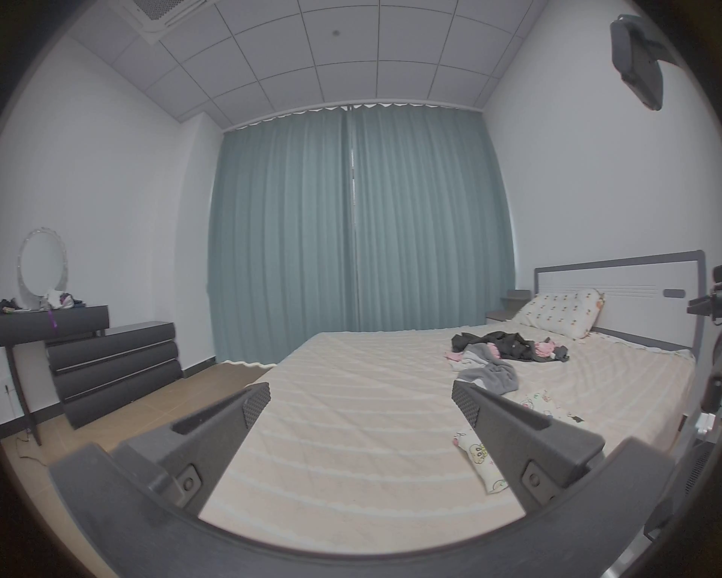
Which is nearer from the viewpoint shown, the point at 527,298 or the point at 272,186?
the point at 527,298

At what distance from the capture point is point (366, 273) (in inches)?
69.01

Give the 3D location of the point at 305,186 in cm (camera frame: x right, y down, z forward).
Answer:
(-53.0, -101.1, 175.8)

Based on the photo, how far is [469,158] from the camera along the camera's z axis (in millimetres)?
1695

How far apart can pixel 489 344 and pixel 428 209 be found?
137.9cm

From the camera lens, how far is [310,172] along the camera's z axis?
1756 mm

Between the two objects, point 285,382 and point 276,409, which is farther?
point 285,382

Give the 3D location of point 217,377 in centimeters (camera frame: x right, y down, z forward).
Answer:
(-130.0, 81.7, 145.2)

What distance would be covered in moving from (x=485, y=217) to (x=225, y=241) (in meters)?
2.699

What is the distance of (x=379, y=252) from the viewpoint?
1748 millimetres

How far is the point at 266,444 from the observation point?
0.363 meters

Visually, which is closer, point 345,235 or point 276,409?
point 276,409

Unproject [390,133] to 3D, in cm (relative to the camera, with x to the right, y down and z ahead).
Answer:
(33.4, -166.0, 173.2)

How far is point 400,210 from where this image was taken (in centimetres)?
173.7

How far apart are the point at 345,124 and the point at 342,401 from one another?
97.16 inches

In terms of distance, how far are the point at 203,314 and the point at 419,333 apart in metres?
2.084

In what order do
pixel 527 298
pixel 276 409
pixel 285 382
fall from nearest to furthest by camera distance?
pixel 276 409
pixel 285 382
pixel 527 298

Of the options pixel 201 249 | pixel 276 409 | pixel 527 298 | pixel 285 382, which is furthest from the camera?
pixel 201 249

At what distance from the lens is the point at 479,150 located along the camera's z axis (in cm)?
168.5

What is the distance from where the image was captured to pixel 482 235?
1.719 meters

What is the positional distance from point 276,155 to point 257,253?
3.617 ft

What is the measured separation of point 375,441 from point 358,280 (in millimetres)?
1431

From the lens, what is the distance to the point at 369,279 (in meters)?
1.753
